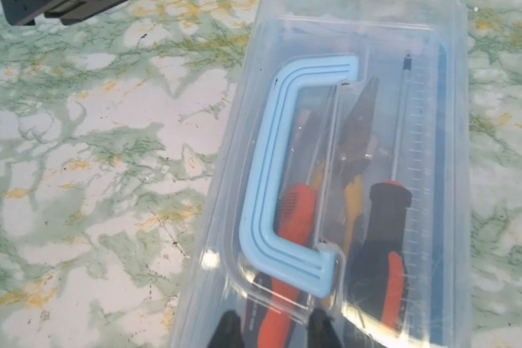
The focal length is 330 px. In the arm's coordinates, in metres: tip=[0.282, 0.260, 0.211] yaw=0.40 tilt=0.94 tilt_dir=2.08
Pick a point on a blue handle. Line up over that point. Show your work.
Blue handle: pixel (263, 183)
Going straight down, the gripper lands at: (303, 319)
Offset right in the image ≈ -0.007 m
Offset up in the image ≈ 0.053 m
Image right, in the arm's axes = (cos(yaw), sin(yaw)) = (cos(0.40), sin(0.40)) = (0.921, 0.389)
Image up, in the arm's axes = (-sin(yaw), cos(yaw)) = (-0.389, 0.921)
Move = offset right × image right + offset up × image up = -0.007 × (0.921, 0.389) + 0.053 × (-0.389, 0.921) = (-0.027, 0.046) m
Goal = tip + move = (0.282, 0.260) + (-0.027, 0.046) = (0.255, 0.306) m
Length of the move = √((-0.027)² + 0.046²) = 0.053 m
Lined up already (within 0.02 m)? 0.053 ≥ 0.02, so no
